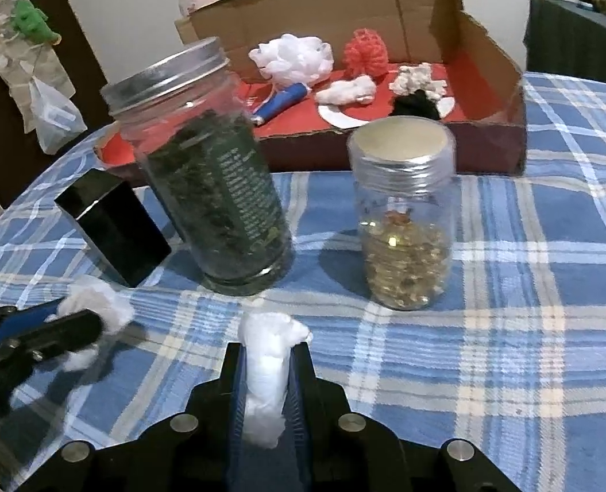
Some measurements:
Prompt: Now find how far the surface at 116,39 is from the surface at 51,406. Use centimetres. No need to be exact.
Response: 168

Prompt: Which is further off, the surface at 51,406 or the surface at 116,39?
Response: surface at 116,39

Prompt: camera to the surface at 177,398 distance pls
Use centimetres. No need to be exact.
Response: 15

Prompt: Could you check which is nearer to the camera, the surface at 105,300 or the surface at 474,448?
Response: surface at 474,448

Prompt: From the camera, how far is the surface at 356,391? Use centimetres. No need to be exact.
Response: 14

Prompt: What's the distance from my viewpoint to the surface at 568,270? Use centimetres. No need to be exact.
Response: 15

